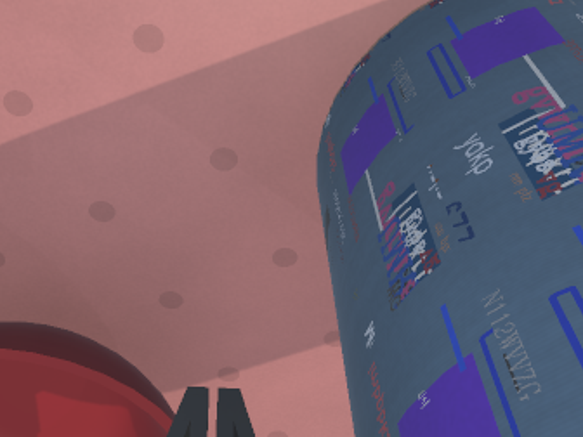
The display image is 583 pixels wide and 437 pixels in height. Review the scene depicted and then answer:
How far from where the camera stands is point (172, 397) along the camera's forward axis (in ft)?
0.60

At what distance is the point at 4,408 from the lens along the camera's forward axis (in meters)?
0.18

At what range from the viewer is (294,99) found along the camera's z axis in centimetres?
13.1

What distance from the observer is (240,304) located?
0.535ft

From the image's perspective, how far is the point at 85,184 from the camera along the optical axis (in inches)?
5.52
